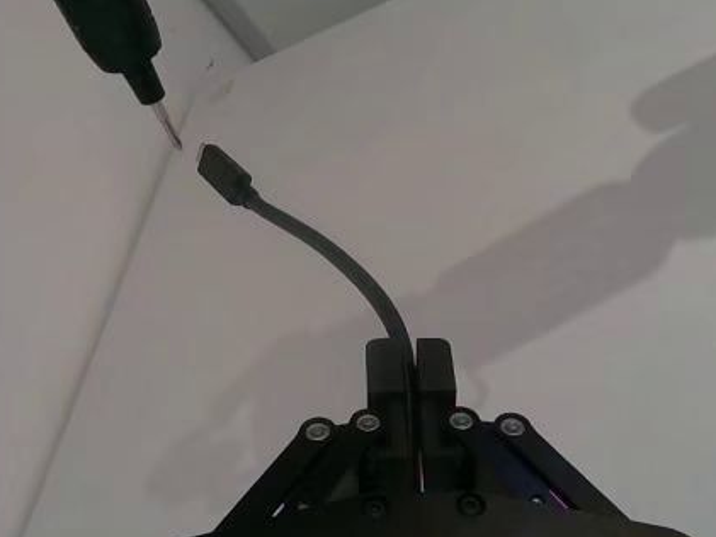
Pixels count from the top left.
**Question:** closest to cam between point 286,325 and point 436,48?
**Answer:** point 286,325

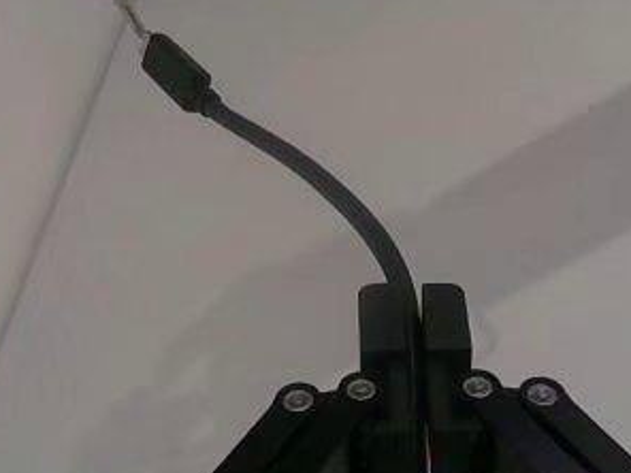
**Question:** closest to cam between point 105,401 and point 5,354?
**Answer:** point 105,401

